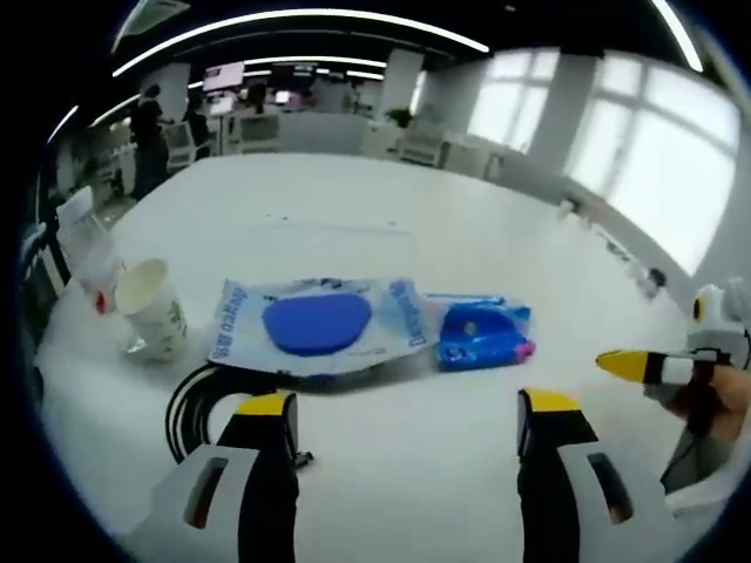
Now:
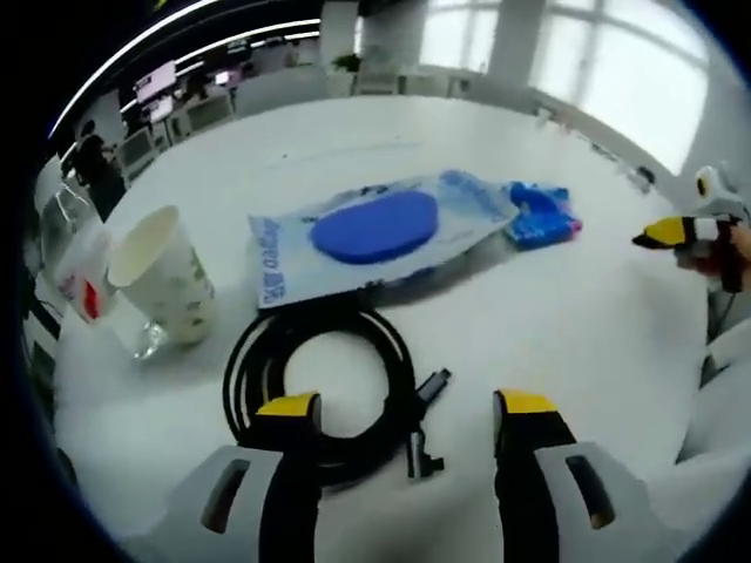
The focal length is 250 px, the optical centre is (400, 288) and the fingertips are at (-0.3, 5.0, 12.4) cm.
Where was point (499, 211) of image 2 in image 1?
[422, 335]
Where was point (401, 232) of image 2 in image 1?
[327, 334]
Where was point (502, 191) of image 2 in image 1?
[440, 312]
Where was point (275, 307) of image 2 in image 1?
[217, 363]
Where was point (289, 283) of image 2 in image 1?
[233, 348]
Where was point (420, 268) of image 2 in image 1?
[323, 372]
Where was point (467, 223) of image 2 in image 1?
[386, 340]
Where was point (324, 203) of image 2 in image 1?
[288, 285]
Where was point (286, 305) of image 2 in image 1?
[225, 365]
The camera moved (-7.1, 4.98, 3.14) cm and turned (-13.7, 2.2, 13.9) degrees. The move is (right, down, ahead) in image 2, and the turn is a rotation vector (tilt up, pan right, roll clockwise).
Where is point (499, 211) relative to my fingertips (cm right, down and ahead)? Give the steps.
Match in image 1: (422, 335)
Lens distortion: too large to triangulate
Estimated depth ≈ 19.4 cm
Right of the camera ≈ 8.4 cm
Down from the camera ≈ -6.6 cm
Offset = (right, down, depth) − fingertips = (8.4, -6.6, 19.4) − (-0.3, 5.0, 12.4) = (8.7, -11.6, 7.0) cm
Would closing now pinch that exact spot? no
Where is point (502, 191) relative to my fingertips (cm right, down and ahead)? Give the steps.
Match in image 1: (440, 312)
Lens distortion: too large to triangulate
Estimated depth ≈ 21.4 cm
Right of the camera ≈ 9.8 cm
Down from the camera ≈ -9.4 cm
Offset = (right, down, depth) − fingertips = (9.8, -9.4, 21.4) − (-0.3, 5.0, 12.4) = (10.1, -14.4, 9.0) cm
Would closing now pinch that exact spot? no
